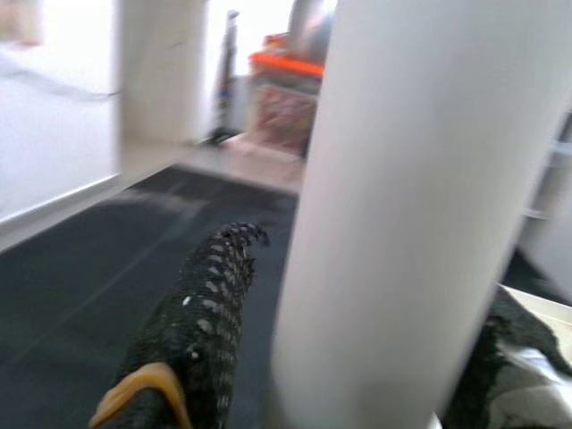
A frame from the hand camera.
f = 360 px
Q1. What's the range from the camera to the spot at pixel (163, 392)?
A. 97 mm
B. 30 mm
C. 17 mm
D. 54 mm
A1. D

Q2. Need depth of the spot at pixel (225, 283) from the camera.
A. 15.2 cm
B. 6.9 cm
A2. B

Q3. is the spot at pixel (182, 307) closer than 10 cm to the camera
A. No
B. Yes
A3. B

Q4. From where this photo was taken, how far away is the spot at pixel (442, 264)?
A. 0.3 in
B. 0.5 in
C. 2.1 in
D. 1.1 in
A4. C

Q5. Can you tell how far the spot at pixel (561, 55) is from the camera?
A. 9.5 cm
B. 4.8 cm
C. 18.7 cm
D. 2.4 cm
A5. B

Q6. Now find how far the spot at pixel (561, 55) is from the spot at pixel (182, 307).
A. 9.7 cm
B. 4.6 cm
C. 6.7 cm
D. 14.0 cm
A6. C

